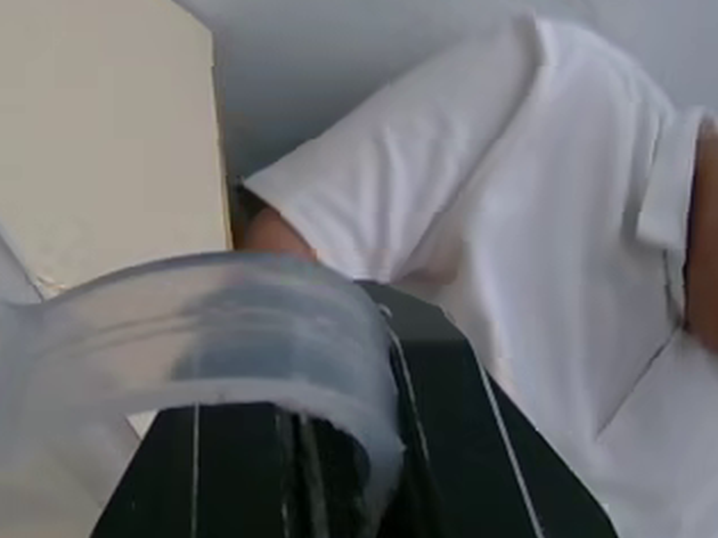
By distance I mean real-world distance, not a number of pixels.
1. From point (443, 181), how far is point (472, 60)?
92 mm.
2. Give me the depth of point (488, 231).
666 mm.
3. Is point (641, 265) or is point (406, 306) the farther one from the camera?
Point (641, 265).
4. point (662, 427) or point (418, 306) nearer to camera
Point (418, 306).
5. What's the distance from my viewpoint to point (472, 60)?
665 mm.
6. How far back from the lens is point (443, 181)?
661 mm.
